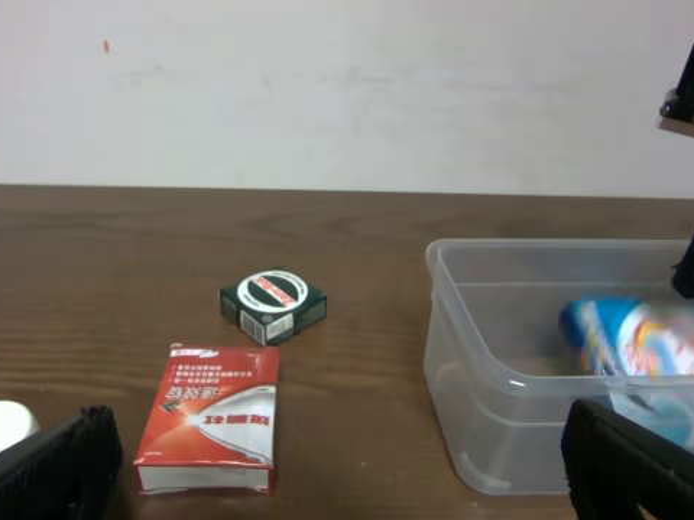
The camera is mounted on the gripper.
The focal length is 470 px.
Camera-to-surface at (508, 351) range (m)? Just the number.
0.367
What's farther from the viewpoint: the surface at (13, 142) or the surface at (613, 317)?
surface at (13, 142)
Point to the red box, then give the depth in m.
(208, 419), 0.260 m
